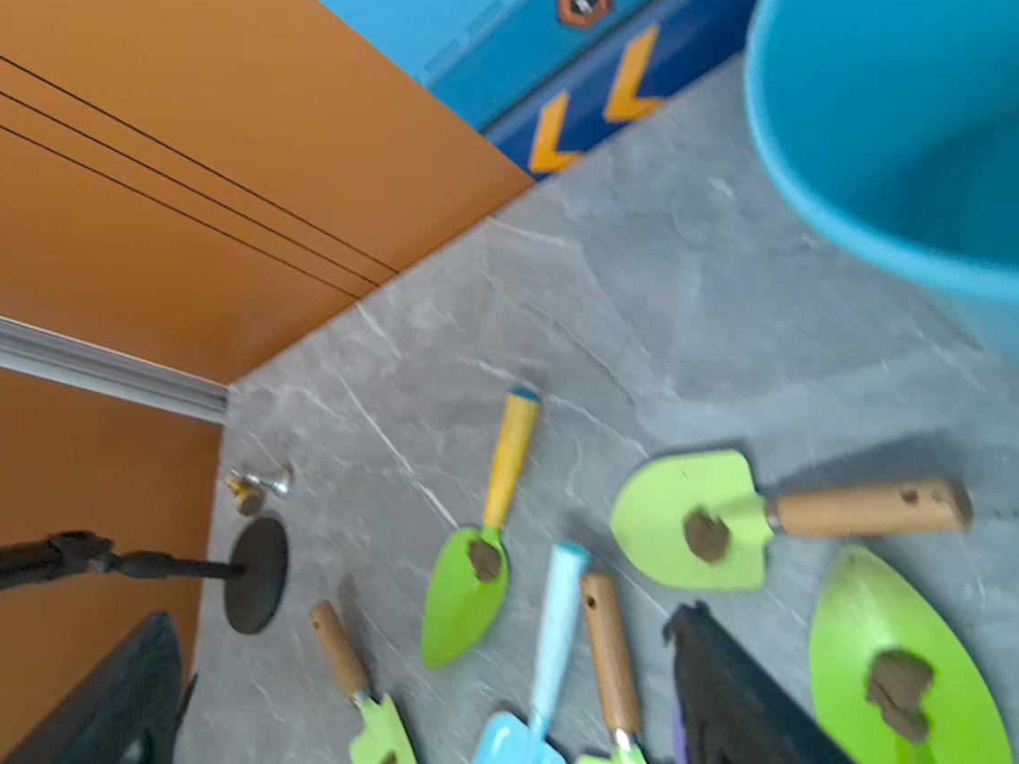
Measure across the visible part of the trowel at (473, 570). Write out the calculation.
True size: about 17.8 cm
Opposite edges: (432, 667), (529, 441)
Size in pixels = sqrt((529 - 432)^2 + (667 - 441)^2) = 246 px
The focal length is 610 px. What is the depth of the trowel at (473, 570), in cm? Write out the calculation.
Distance = focal length * true size / size in pixels = 610 * 17.8 / 246 = 44.1 cm
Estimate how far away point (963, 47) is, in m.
0.30
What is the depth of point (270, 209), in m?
0.62
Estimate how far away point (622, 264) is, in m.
0.48
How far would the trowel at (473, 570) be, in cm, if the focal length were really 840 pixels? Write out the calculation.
Distance = focal length * true size / size in pixels = 840 * 17.8 / 246 = 60.8 cm
